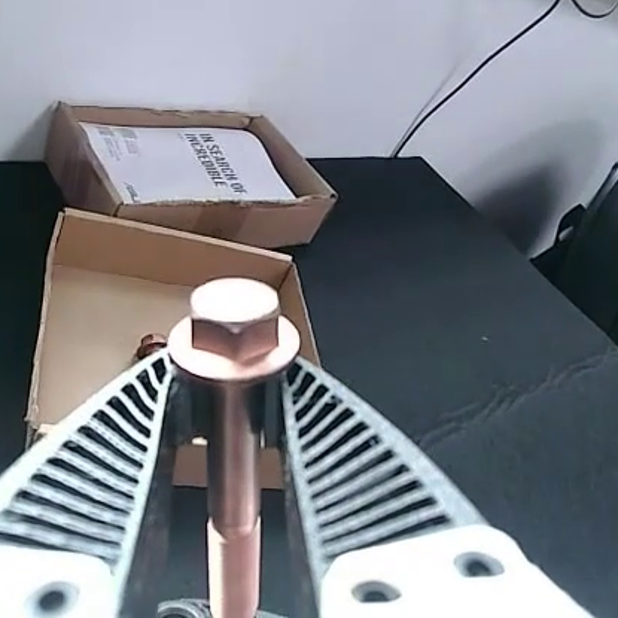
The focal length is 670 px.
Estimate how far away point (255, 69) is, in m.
0.550
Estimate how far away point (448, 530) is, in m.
0.081
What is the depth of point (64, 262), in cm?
40.9
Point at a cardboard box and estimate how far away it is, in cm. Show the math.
Location: (265, 224)
Edge pixels: (48, 137), (335, 197)
Span in pixels = sqrt((335 - 48)^2 + (197 - 137)^2) = 293 px
Actual span ≈ 21.6 cm
Depth = focal length * actual span / span in pixels = 670 * 21.6 / 293 = 49.4 cm
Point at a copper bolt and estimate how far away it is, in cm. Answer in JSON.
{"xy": [236, 341], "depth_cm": 11.2}
